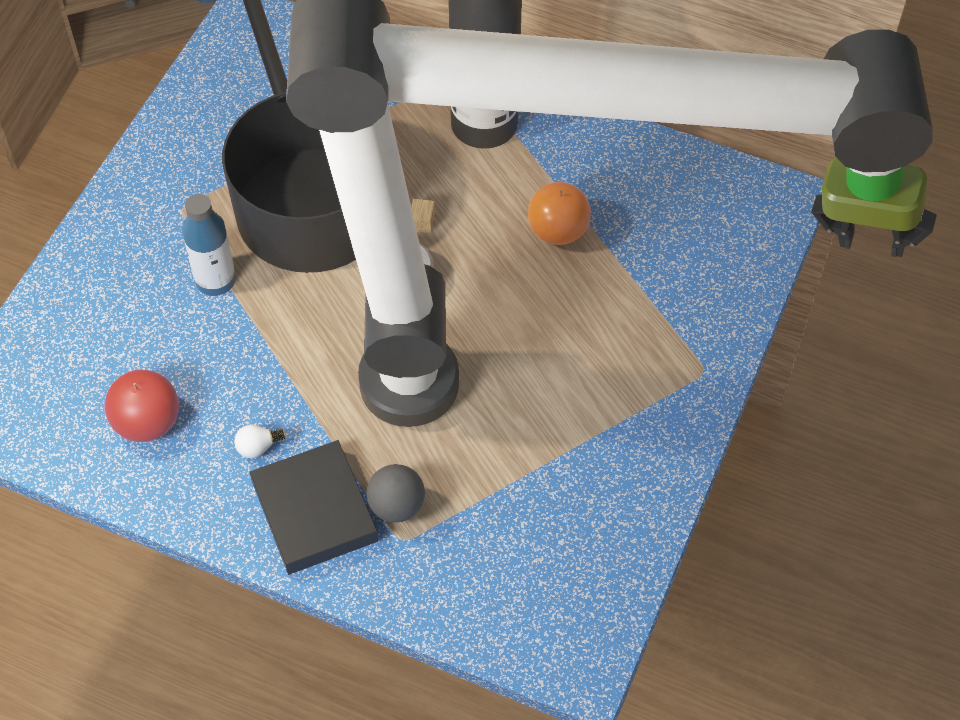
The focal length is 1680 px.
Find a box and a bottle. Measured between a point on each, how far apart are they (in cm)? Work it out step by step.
Box: pixel (313, 507), depth ≈ 188.0 cm
Bottle: pixel (207, 247), depth ≈ 197.6 cm
Difference in the image plane ≈ 32.6 cm
Depth difference = 197.6 - 188.0 = 9.6 cm
Total distance = √(difference in the image plane² + depth difference²) = √(32.6² + 9.6²) = 34.0 cm
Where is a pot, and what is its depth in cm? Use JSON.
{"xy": [283, 177], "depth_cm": 215.3}
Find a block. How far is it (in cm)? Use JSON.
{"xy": [423, 214], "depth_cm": 209.7}
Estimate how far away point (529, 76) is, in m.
1.494
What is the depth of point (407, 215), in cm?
168.6
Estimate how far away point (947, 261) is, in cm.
299.7
